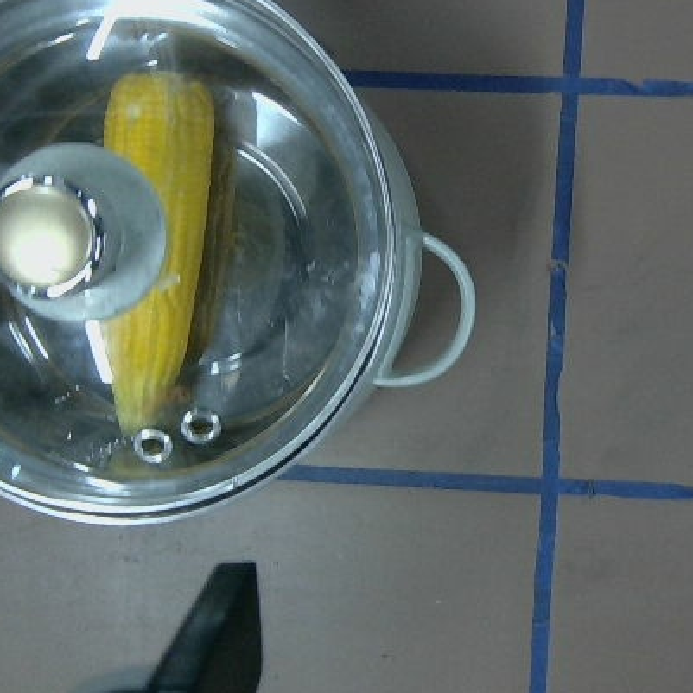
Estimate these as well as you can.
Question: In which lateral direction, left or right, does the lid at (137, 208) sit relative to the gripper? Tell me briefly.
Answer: Left, no doubt.

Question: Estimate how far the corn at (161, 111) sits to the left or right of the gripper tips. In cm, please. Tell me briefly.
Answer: That's 14.8 centimetres left.

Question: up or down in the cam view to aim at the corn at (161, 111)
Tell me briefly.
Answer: Move the hand up.

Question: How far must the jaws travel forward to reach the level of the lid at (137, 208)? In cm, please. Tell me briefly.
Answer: 17.3 centimetres in the pointing direction.

